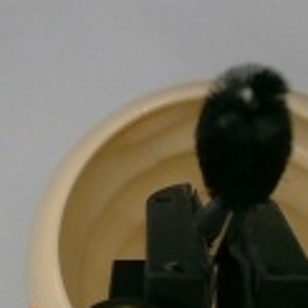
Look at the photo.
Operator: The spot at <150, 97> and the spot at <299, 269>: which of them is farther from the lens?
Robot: spot at <150, 97>
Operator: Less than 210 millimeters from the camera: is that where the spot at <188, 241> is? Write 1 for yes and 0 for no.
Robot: 1
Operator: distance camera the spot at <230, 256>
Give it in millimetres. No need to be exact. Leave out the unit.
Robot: 85
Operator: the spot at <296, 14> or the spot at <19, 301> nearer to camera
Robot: spot at <19, 301>
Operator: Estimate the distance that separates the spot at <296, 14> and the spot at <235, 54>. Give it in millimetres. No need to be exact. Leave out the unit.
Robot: 39
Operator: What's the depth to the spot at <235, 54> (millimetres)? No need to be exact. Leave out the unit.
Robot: 278
